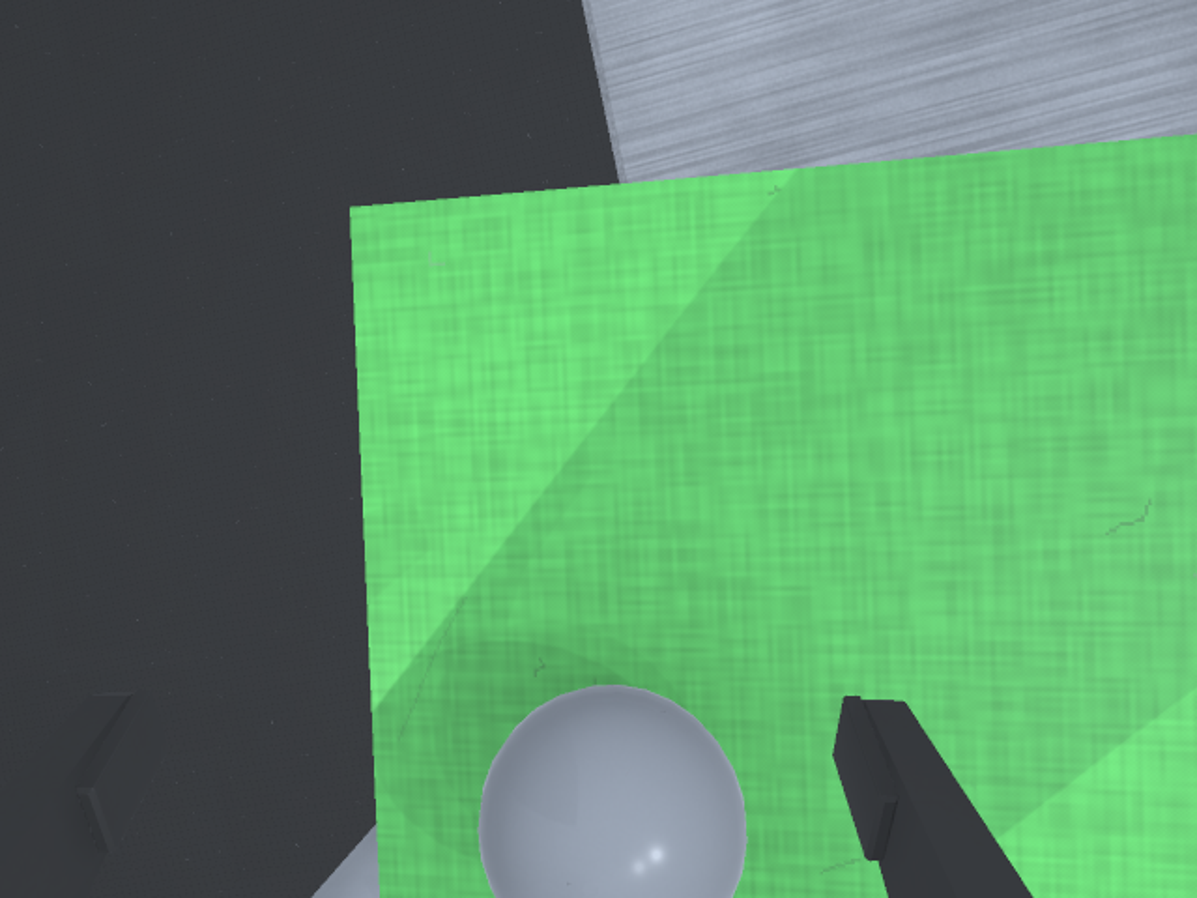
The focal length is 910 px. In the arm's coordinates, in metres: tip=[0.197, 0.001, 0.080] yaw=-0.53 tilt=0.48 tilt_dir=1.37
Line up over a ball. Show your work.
Ball: pixel (612, 803)
Going straight down, the gripper lands at: (613, 572)
Gap right in the image ≈ 0.007 m
Gap up in the image ≈ -0.033 m
Image right, in the arm's axes = (cos(yaw), sin(yaw)) = (cos(-0.53), sin(-0.53)) = (0.863, -0.506)
Image up, in the arm's axes = (-sin(yaw), cos(yaw)) = (0.506, 0.863)
Move = gap right × image right + gap up × image up = 0.007 × (0.863, -0.506) + (-0.033) × (0.506, 0.863) = (-0.011, -0.032) m
Goal = tip + move = (0.197, 0.001) + (-0.011, -0.032) = (0.186, -0.031) m
Length of the move = √((-0.011)² + (-0.032)²) = 0.034 m
Already lined up (within 0.02 m)? 0.034 ≥ 0.02, so no
